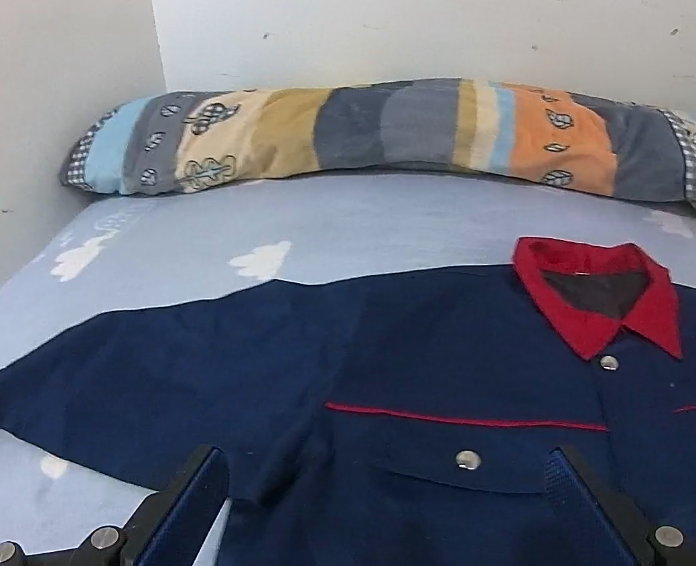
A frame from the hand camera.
Give the pixel coordinates of a red collar. [599, 301]
Report the depth value at the spot at pixel [199, 74]. (Unit: cm) Roughly is fine. Tell me briefly. Maybe 107 centimetres.
Can you see a light blue bed sheet? True or false? true
Based on this photo, what's the distance between the spot at pixel [33, 340] and the spot at pixel [460, 557] (cm)? Roughly is fine. Tell me briefly. About 53 centimetres apart.
